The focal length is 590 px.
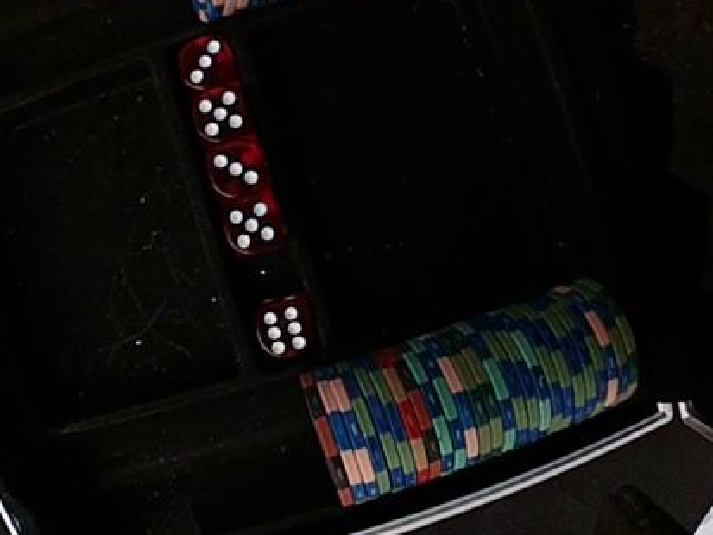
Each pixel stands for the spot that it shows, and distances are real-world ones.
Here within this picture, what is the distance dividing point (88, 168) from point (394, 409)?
4.51 inches

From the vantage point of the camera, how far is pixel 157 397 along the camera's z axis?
0.17m

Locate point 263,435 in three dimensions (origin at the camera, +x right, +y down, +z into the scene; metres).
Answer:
(-0.029, 0.052, 0.177)

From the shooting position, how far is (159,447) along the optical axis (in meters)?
0.17

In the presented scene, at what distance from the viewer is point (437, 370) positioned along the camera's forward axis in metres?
0.15

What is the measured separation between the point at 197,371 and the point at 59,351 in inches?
1.82

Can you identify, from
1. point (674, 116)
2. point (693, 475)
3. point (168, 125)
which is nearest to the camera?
point (674, 116)

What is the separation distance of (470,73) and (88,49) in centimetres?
12.0

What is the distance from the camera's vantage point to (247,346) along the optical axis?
16.2cm

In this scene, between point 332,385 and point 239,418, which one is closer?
point 332,385

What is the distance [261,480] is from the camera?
172 mm

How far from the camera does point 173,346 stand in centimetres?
17.3

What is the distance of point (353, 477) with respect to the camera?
0.14 meters

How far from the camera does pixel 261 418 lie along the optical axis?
0.577 ft

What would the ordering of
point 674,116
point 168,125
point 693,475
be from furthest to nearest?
point 693,475, point 168,125, point 674,116

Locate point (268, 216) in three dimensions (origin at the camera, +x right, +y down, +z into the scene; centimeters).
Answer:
(-2.4, -1.4, 15.8)

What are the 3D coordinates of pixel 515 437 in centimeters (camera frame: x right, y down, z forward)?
(4.1, 4.5, 14.6)

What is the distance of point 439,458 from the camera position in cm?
14.3

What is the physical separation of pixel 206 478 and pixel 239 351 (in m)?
0.05

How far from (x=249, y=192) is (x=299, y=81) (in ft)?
0.13

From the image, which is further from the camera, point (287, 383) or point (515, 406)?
point (287, 383)

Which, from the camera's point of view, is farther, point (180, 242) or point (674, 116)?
point (180, 242)

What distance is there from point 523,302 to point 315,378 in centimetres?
6.1
